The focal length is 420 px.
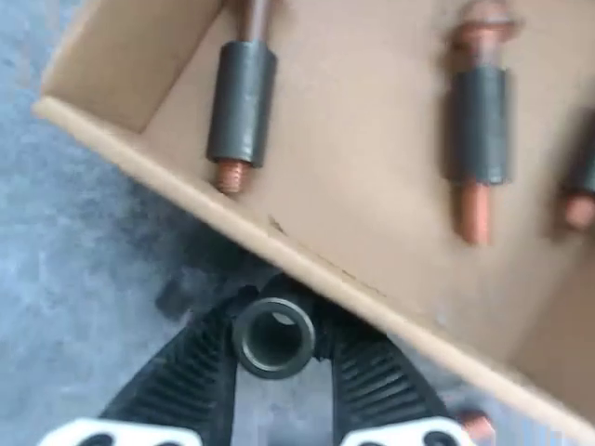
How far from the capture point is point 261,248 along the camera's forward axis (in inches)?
3.65

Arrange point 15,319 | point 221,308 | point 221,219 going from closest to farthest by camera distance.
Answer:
point 221,219
point 221,308
point 15,319

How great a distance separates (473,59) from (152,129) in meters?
0.105

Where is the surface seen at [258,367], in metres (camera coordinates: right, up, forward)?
(-0.012, -0.035, 0.103)

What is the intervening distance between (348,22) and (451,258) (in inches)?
3.46

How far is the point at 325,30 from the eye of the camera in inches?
5.62

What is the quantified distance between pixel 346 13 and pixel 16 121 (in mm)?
117

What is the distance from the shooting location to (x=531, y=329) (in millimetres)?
146

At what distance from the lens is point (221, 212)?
0.092m

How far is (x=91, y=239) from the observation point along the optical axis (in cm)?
14.2

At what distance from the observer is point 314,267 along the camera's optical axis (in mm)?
93

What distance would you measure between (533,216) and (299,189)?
0.267 ft

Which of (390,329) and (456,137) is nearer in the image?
(390,329)

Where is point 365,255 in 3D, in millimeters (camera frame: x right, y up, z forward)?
(20, -11, 143)

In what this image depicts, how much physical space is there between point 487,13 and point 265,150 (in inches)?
3.19

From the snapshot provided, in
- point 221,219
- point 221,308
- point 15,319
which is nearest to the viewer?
point 221,219

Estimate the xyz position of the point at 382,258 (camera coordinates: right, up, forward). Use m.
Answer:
(0.026, -0.012, 0.144)

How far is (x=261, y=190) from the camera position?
14.2 centimetres

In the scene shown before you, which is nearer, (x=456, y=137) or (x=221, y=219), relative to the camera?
(x=221, y=219)

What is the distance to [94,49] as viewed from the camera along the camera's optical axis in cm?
9.6

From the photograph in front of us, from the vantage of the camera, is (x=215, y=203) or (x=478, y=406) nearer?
(x=215, y=203)

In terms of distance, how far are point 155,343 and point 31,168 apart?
7.2 centimetres

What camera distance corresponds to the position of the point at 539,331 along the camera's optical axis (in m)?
0.143
